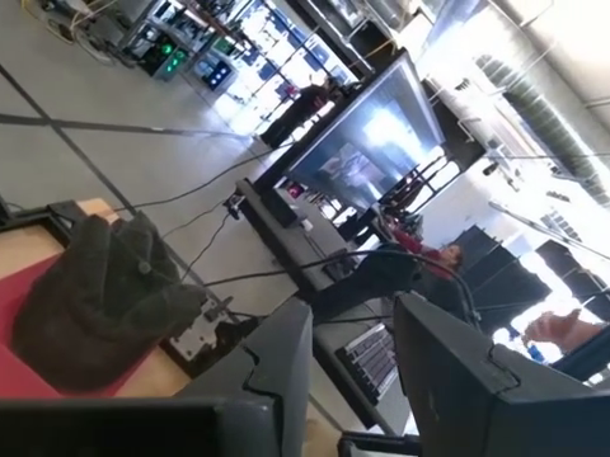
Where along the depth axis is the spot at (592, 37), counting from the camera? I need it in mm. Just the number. 3245
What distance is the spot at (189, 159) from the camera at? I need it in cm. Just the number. 384.4
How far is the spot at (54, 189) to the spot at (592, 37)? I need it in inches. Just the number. 157.7
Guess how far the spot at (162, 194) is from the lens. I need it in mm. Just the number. 2985
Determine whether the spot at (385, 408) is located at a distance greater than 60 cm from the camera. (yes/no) Yes
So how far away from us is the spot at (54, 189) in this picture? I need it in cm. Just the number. 216.4
